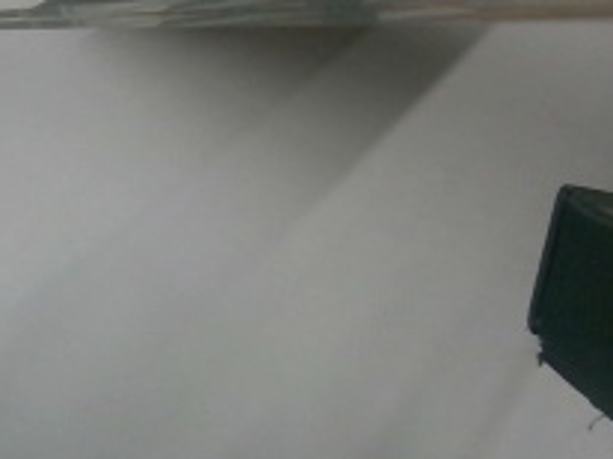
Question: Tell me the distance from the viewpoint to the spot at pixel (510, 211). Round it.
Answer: 21cm

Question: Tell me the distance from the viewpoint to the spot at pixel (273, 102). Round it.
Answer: 23cm

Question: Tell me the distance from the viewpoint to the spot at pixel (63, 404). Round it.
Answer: 15cm

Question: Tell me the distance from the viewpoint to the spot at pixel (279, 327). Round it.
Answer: 17cm

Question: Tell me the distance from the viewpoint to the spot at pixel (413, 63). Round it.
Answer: 26cm

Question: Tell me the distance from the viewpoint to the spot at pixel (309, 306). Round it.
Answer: 18cm

